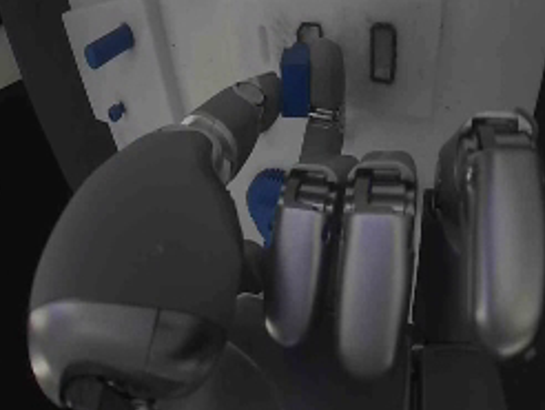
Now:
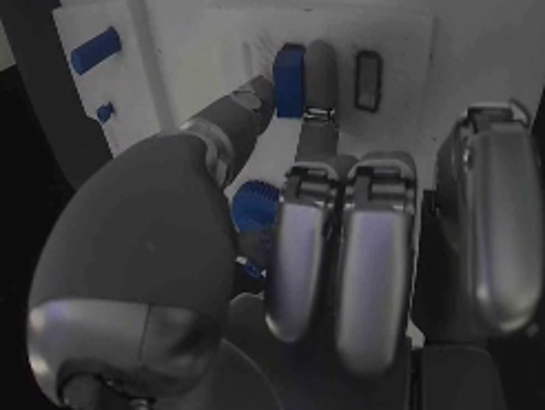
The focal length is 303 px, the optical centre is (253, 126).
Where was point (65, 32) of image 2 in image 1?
[75, 33]
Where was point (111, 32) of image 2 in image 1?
[124, 28]
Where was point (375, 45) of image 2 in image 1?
[389, 17]
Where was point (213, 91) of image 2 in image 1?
[228, 81]
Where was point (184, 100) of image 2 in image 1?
[197, 94]
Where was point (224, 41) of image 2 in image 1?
[241, 26]
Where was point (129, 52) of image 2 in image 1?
[142, 46]
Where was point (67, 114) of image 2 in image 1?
[73, 122]
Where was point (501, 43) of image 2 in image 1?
[506, 9]
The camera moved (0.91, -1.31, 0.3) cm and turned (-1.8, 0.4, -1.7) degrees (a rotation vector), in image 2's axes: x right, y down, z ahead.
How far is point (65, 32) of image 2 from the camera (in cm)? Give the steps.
In image 1: (75, 33)
Lens distortion: too large to triangulate
Depth ~ 26.8 cm
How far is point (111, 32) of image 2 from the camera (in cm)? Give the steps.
In image 1: (124, 28)
Lens distortion: too large to triangulate
Depth ~ 21.0 cm
